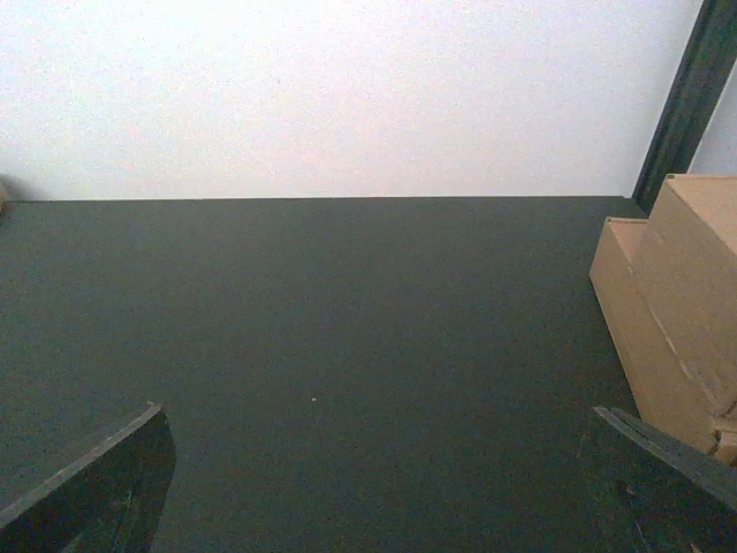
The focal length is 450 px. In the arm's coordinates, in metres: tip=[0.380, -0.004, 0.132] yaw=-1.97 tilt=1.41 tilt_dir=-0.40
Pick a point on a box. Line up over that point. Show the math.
Box: pixel (684, 265)
Going straight down, the gripper lands: below the picture
Error right in the picture ~ 0.152 m
Error up in the picture ~ 0.126 m
Picture right, in the arm's axes = (cos(yaw), sin(yaw)) = (cos(-1.97), sin(-1.97)) = (-0.389, -0.921)
Picture up, in the arm's axes = (-sin(yaw), cos(yaw)) = (0.921, -0.389)
Move = error right * picture right + error up * picture up = 0.152 * (-0.389, -0.921) + 0.126 * (0.921, -0.389) = (0.057, -0.189) m
New position = tip + move = (0.380, -0.004) + (0.057, -0.189) = (0.437, -0.193) m
Length of the move = sqrt(0.057**2 + (-0.189)**2) = 0.197 m
Lined up before the move (within 0.02 m)? 0.197 >= 0.02, so no
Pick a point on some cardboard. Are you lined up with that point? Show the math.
Cardboard: pixel (671, 402)
Going straight down, the gripper lands: below the picture
Error right in the picture ~ 0.147 m
Error up in the picture ~ 0.089 m
Picture right, in the arm's axes = (cos(yaw), sin(yaw)) = (cos(-1.97), sin(-1.97)) = (-0.389, -0.921)
Picture up, in the arm's axes = (-sin(yaw), cos(yaw)) = (0.921, -0.389)
Move = error right * picture right + error up * picture up = 0.147 * (-0.389, -0.921) + 0.089 * (0.921, -0.389) = (0.025, -0.170) m
New position = tip + move = (0.380, -0.004) + (0.025, -0.170) = (0.405, -0.174) m
Length of the move = sqrt(0.025**2 + (-0.170)**2) = 0.172 m
Lined up (within 0.02 m)? 0.172 >= 0.02, so no
